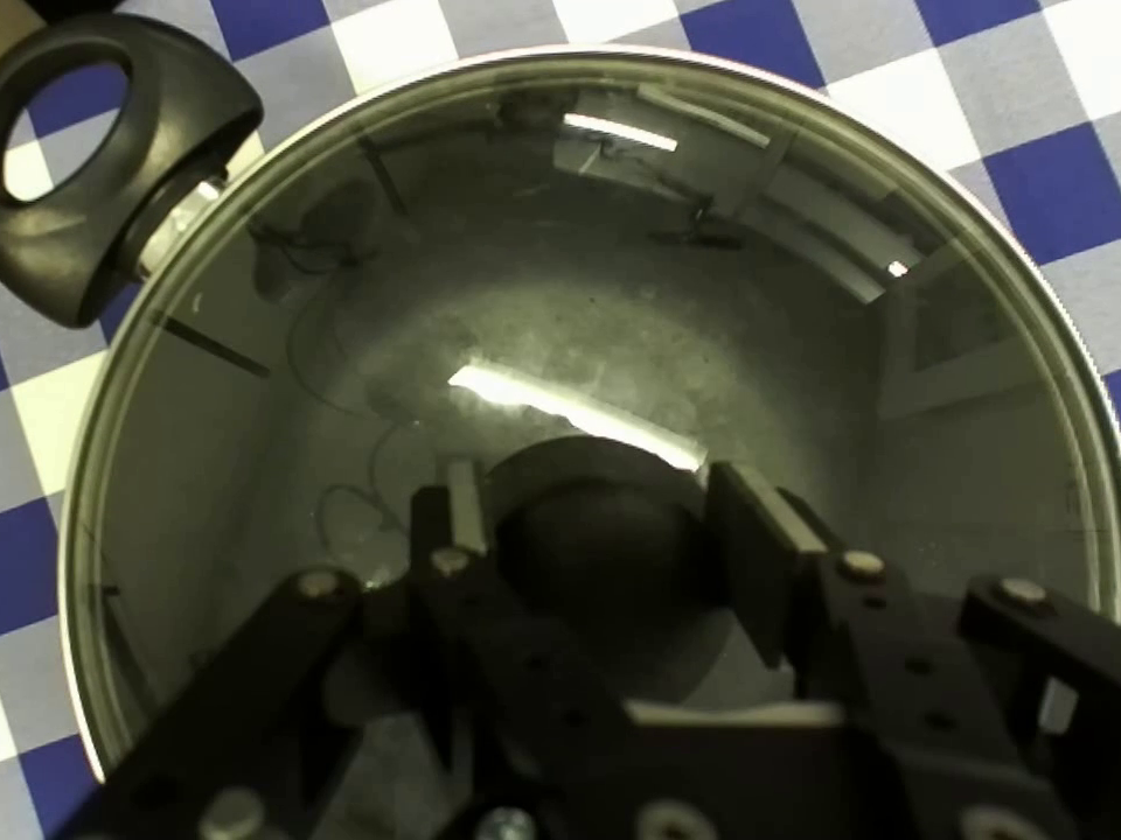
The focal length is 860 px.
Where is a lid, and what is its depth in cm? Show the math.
Location: (585, 243)
Opposite edges: (82, 442), (1056, 305)
Size in pixels = sqrt((1056 - 82)^2 + (442 - 305)^2) = 984 px
Real size: about 23.3 cm
Distance = focal length * real size / size in pixels = 860 * 23.3 / 984 = 20.4 cm
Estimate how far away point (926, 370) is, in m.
0.21
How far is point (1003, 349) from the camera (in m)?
0.20
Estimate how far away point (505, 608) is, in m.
0.11
